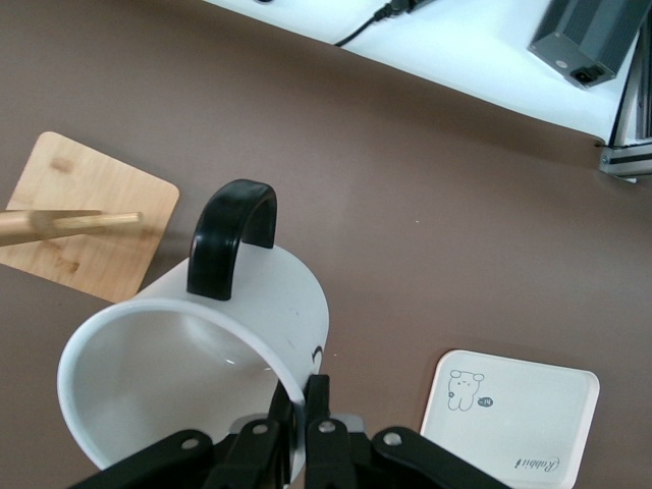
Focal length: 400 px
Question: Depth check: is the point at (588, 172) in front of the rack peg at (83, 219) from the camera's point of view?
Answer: no

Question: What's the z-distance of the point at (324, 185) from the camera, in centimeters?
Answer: 52.7

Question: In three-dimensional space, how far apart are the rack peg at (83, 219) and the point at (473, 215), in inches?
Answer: 19.2

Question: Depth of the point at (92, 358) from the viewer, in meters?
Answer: 0.142

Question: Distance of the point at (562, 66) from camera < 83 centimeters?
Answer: yes

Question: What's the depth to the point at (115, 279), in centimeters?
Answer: 47.5

